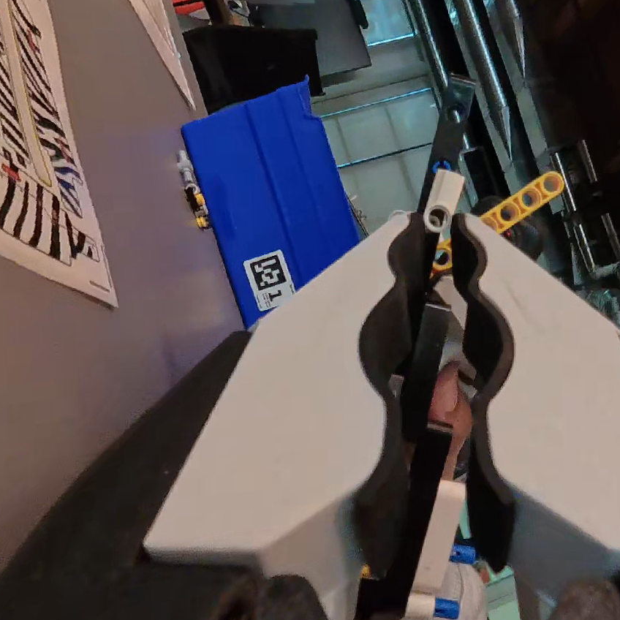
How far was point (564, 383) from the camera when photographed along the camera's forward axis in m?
0.080

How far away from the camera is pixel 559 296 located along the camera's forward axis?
0.097 metres

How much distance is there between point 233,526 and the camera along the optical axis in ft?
0.235

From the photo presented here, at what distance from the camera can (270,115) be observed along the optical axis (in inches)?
18.19

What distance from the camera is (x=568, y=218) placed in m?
4.524

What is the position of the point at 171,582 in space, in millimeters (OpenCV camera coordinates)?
(-13, 28, 68)

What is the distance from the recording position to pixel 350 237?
456 millimetres

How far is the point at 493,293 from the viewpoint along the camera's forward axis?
0.100 meters

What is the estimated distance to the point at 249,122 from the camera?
0.465 meters

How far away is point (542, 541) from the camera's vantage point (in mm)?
65
